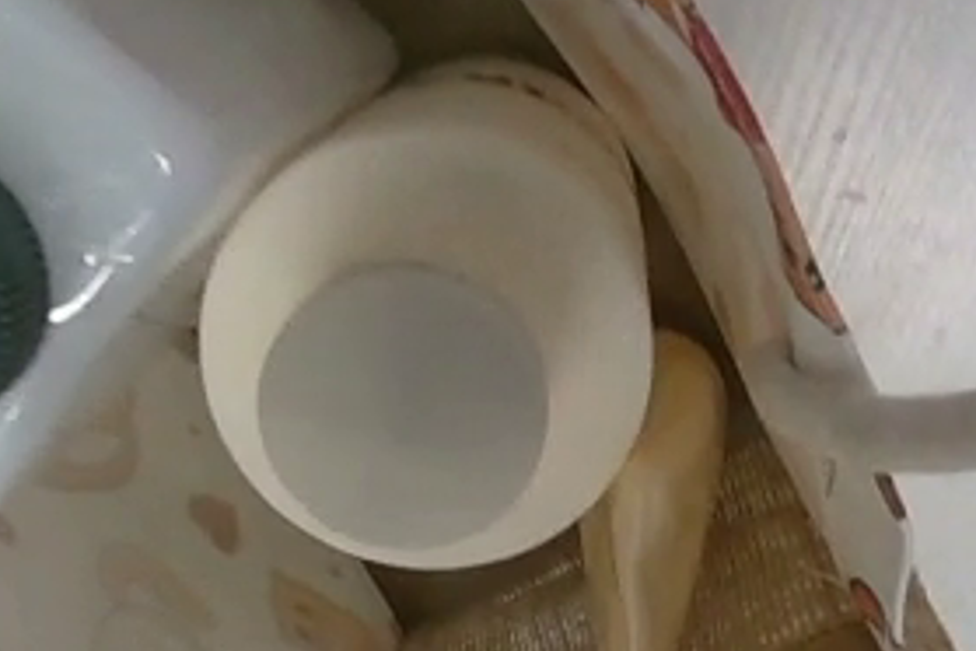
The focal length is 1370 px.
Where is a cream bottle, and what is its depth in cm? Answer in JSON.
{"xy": [418, 365], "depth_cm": 18.1}
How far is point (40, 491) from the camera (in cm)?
27.6
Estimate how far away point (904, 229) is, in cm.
31.7
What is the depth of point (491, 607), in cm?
34.0
